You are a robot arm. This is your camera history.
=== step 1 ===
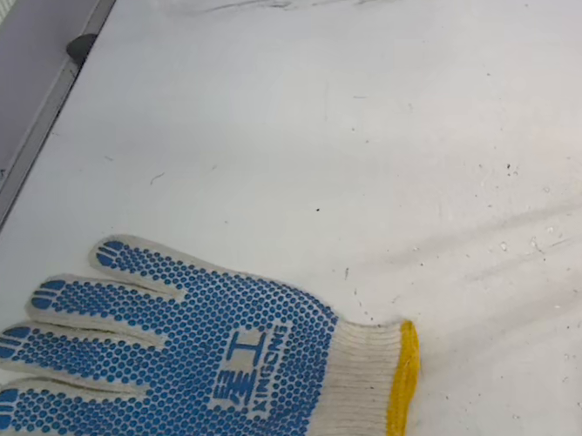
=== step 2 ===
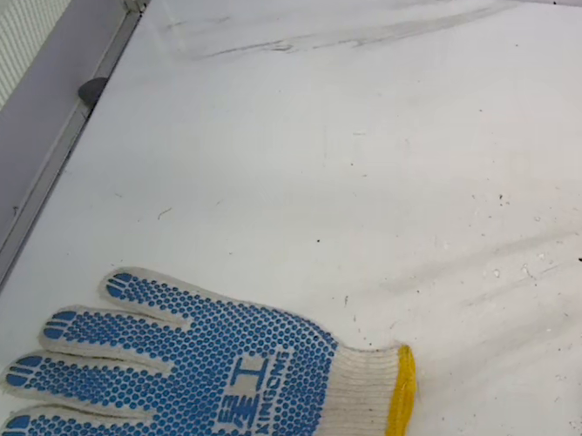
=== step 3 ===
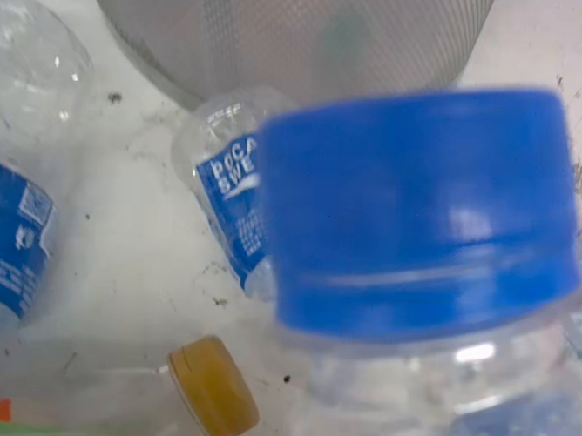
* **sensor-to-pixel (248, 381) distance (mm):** 288
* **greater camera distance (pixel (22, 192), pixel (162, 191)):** pixel (162, 191)
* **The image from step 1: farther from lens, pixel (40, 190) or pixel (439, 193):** pixel (40, 190)
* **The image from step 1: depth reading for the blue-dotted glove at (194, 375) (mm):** 338
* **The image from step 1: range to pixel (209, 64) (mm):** 482
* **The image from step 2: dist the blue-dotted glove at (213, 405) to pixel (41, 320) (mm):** 122
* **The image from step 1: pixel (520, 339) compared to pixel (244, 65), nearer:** pixel (520, 339)
